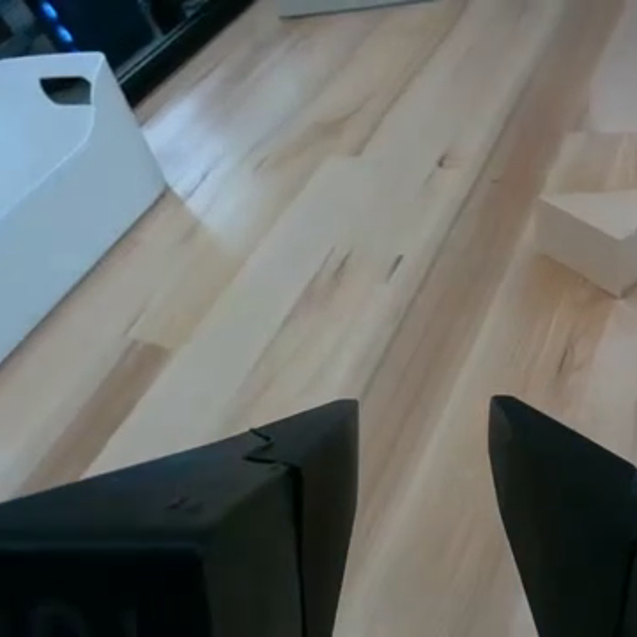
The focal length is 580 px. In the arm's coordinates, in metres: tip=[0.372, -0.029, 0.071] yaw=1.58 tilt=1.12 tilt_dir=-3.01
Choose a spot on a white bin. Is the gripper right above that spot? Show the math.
White bin: at (6, 170)
Where the gripper would land: (471, 576)
Gap right in the image ≈ -0.286 m
Gap up in the image ≈ 0.291 m
Image right, in the arm's axes = (cos(yaw), sin(yaw)) = (cos(1.58), sin(1.58)) = (-0.009, 1.000)
Image up, in the arm's axes = (-sin(yaw), cos(yaw)) = (-1.000, -0.009)
Move = gap right × image right + gap up × image up = -0.286 × (-0.009, 1.000) + 0.291 × (-1.000, -0.009) = (-0.288, -0.289) m
Target = tip + move = (0.372, -0.029) + (-0.288, -0.289) = (0.084, -0.318) m
Length of the move = √((-0.288)² + (-0.289)²) = 0.408 m
Lined up (within 0.02 m)? 0.408 ≥ 0.02, so no
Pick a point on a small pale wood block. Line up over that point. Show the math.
Small pale wood block: at (613, 232)
Where the gripper would land: (471, 576)
Gap right in the image ≈ 0.065 m
Gap up in the image ≈ 0.097 m
Image right, in the arm's axes = (cos(yaw), sin(yaw)) = (cos(1.58), sin(1.58)) = (-0.009, 1.000)
Image up, in the arm's axes = (-sin(yaw), cos(yaw)) = (-1.000, -0.009)
Move = gap right × image right + gap up × image up = 0.065 × (-0.009, 1.000) + 0.097 × (-1.000, -0.009) = (-0.098, 0.064) m
Target = tip + move = (0.372, -0.029) + (-0.098, 0.064) = (0.274, 0.035) m
Length of the move = √((-0.098)² + 0.064²) = 0.117 m
Lined up already (within 0.02 m)? 0.117 ≥ 0.02, so no
